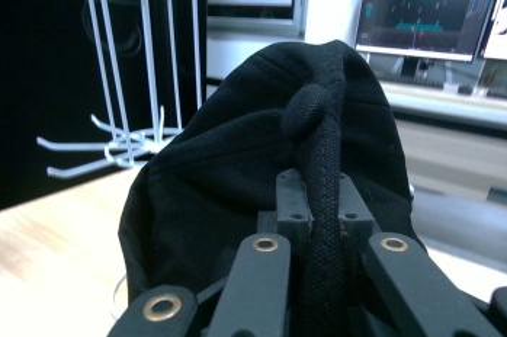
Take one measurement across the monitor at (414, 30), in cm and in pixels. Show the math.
Physical size ≈ 58.3 cm
Opposite edges: (358, 30), (483, 30)
Apparent size = 483 - 358 = 125 px
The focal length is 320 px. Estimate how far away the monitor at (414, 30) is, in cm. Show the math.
Depth = focal length × physical size / apparent size = 320 × 58.3 / 125 = 149.2 cm
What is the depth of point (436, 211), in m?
1.768
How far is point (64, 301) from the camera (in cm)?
38.1
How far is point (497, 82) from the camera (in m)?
1.608
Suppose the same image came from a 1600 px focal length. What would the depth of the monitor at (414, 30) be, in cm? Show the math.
Depth = focal length × physical size / apparent size = 1600 × 58.3 / 125 = 746.2 cm
